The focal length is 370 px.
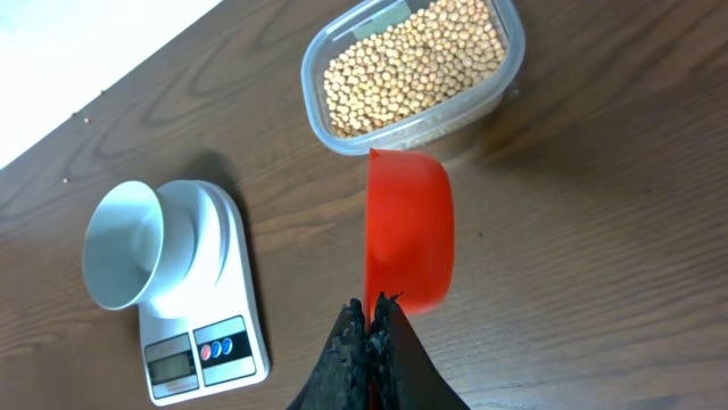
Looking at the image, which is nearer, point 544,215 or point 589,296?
point 589,296

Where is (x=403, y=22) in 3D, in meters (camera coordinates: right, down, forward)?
(0.034, -0.144, 0.293)

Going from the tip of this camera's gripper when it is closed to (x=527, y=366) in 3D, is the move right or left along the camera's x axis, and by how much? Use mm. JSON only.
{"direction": "right", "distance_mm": 115}

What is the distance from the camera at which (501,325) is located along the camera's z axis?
26.6 centimetres

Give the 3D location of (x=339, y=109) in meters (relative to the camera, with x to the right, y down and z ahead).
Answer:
(-0.017, -0.075, 0.298)

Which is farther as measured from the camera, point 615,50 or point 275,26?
point 275,26

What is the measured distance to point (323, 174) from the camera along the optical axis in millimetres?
359

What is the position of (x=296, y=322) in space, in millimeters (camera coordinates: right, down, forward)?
(-59, 110, 340)

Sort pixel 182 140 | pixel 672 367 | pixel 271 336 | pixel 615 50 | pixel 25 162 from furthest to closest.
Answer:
pixel 25 162 → pixel 182 140 → pixel 271 336 → pixel 615 50 → pixel 672 367

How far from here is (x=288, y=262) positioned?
0.357 metres

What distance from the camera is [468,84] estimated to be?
10.23 inches

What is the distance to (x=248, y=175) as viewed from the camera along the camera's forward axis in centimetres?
40.2

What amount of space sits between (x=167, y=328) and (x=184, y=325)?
0.026m

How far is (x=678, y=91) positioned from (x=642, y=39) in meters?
0.047

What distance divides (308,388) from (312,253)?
0.288 meters

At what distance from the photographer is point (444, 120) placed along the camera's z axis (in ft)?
0.812

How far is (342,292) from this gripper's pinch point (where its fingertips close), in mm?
235

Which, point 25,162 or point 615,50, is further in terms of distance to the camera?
point 25,162

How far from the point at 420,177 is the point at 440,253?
26mm

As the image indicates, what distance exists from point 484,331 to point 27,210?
0.726 m

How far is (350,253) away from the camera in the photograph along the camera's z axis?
33.0cm

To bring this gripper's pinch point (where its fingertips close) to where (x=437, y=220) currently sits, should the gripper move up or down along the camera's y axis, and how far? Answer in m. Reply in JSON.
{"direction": "up", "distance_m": 0.030}

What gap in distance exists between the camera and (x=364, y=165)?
341 mm

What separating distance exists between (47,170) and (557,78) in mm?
740

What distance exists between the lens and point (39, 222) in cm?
57.9

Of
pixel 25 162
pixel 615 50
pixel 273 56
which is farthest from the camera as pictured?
pixel 25 162

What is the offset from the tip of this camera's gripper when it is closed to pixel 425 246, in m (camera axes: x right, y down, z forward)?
(0.020, -0.022, 0.017)
